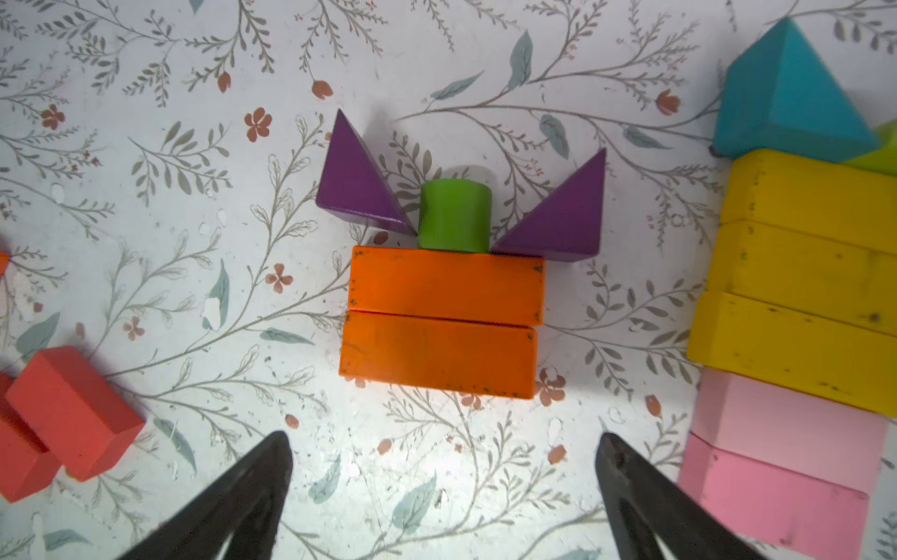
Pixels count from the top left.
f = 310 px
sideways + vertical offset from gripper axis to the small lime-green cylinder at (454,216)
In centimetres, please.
0.3 cm right; 4.6 cm up.
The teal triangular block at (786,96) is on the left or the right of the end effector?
Right.
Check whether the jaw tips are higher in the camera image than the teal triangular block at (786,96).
No.
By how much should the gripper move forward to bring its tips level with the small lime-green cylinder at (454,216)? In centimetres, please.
Roughly 7.6 cm.
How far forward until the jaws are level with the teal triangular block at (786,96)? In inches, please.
Roughly 2.9 in.
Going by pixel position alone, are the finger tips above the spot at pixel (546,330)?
No.
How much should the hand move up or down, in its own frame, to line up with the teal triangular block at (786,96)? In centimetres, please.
9.1 cm up.
